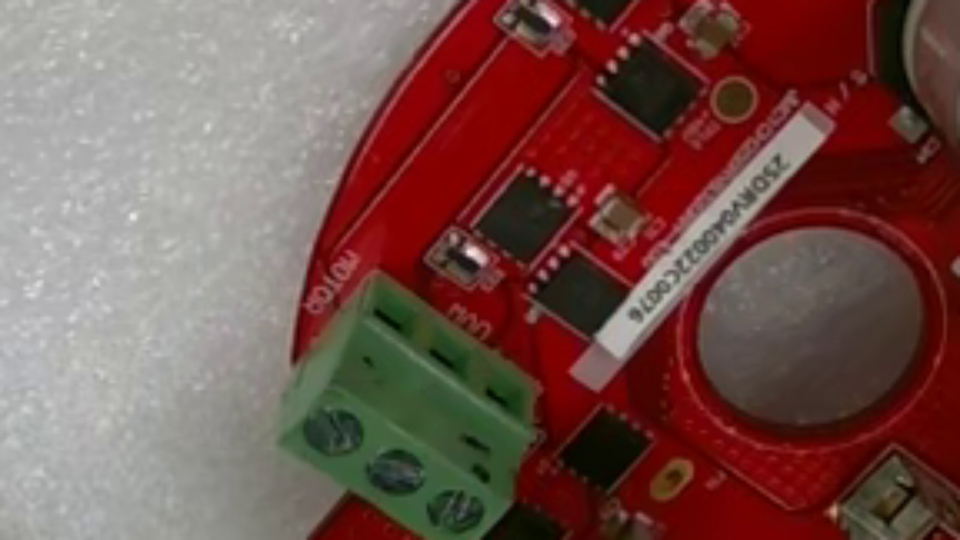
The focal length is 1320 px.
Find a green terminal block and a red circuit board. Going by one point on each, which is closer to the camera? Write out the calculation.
Green terminal block: pixel (395, 401), depth ≈ 8.8 cm
Red circuit board: pixel (755, 535), depth ≈ 10.8 cm
Comparison: 8.8 < 10.8
Closer to the camera: green terminal block
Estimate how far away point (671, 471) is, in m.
0.106
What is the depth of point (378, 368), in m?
0.089
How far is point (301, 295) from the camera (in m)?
0.100
